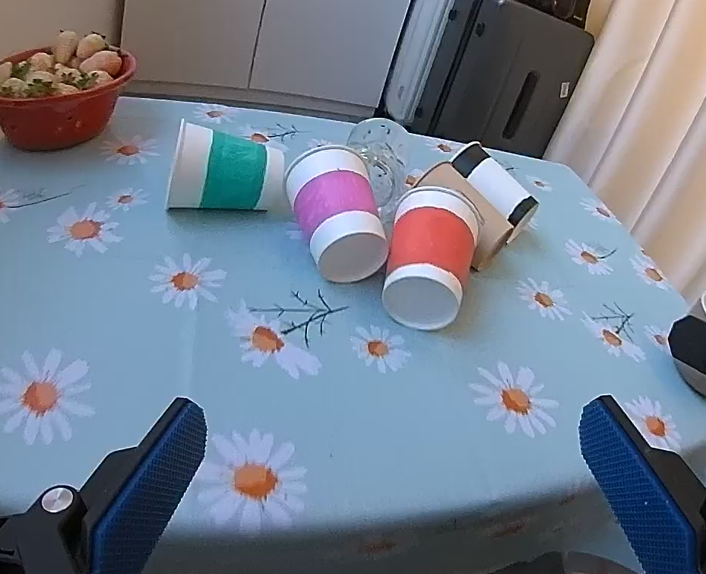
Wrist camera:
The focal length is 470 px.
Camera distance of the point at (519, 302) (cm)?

39.6 cm

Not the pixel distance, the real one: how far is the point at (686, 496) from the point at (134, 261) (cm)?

34.5 cm

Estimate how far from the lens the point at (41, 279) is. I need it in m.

0.284 m

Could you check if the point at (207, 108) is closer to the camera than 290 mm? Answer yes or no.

no

